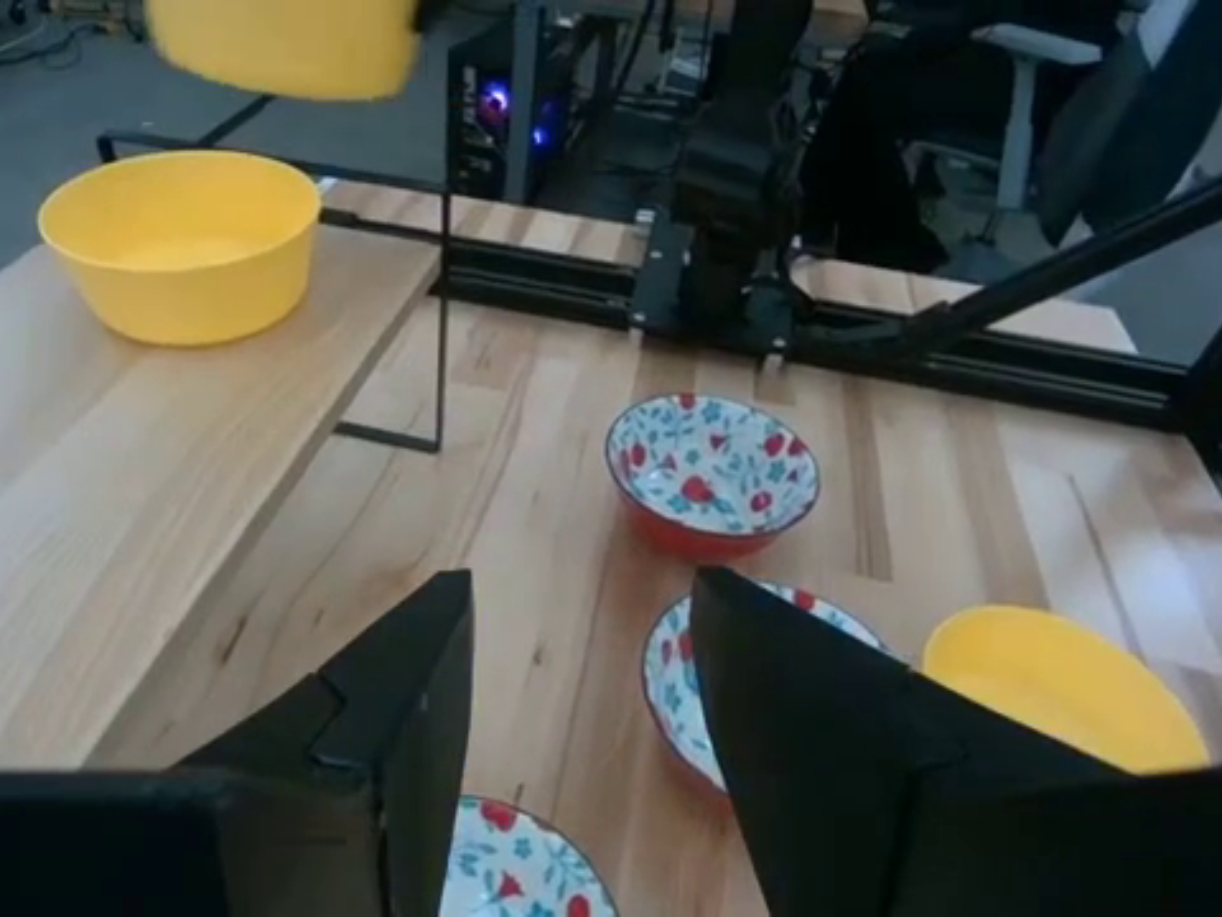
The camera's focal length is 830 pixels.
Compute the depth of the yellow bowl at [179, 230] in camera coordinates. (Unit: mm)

402 millimeters

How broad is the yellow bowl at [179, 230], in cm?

10.7 centimeters

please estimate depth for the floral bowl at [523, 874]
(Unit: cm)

31.2 centimeters

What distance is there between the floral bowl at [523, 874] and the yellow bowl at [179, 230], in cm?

33.1 centimeters

